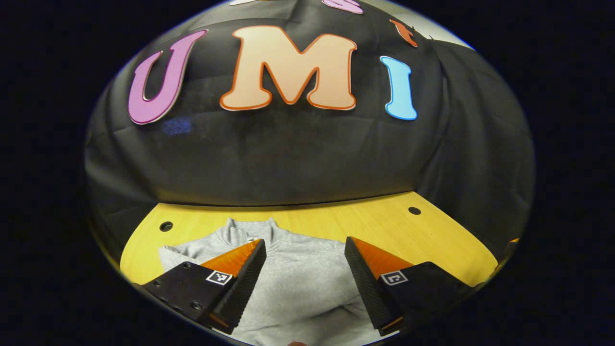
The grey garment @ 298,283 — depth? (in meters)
approx. 0.217 meters
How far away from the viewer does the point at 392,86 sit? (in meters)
approx. 0.394 meters
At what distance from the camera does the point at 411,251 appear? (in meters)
approx. 0.301 meters
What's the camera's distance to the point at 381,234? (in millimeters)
approx. 382 millimeters
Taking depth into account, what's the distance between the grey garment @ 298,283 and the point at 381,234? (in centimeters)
approx. 28.9 centimeters
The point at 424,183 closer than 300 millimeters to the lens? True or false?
false
